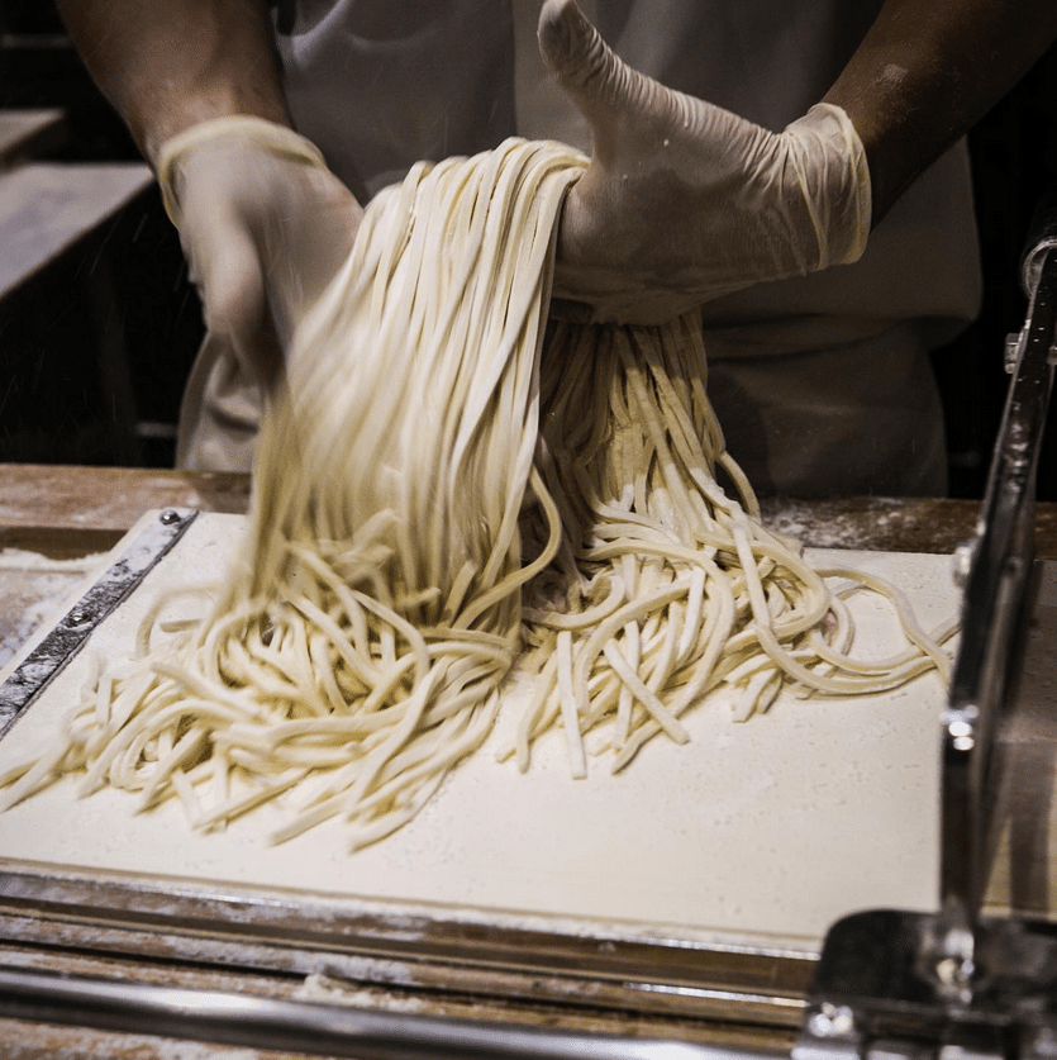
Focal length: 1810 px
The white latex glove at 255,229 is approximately 10 cm in width.
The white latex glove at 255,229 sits 104 cm from the camera.
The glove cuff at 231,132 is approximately 8 cm in width.
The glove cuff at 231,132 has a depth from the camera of 104 cm.
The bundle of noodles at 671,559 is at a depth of 115 cm.
